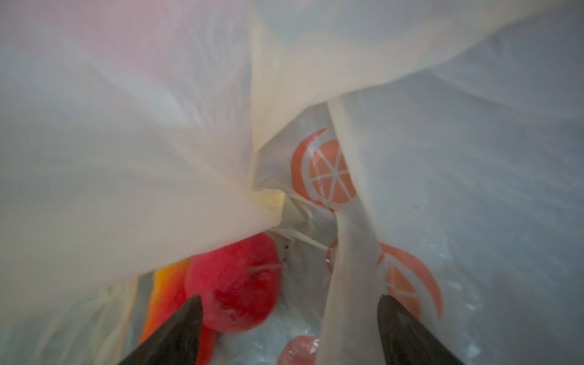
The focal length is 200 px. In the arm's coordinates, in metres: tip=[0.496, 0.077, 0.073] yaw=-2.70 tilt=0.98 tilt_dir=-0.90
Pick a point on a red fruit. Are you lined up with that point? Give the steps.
Red fruit: pixel (299, 352)
Spot straight below the gripper: (316, 302)
Offset right in the picture: about -0.014 m
Offset up in the picture: about -0.028 m
Picture right, in the arm's axes = (cos(yaw), sin(yaw)) = (cos(-2.70), sin(-2.70)) = (-0.904, -0.427)
Picture up, in the arm's axes = (-sin(yaw), cos(yaw)) = (0.427, -0.904)
Move = offset right * picture right + offset up * picture up = -0.014 * (-0.904, -0.427) + (-0.028) * (0.427, -0.904) = (0.001, 0.031) m
Goal = tip + move = (0.496, 0.077) + (0.001, 0.031) = (0.497, 0.108) m
Length of the move = sqrt(0.001^2 + 0.031^2) = 0.031 m
Lined up (within 0.02 m)? 0.031 >= 0.02, so no
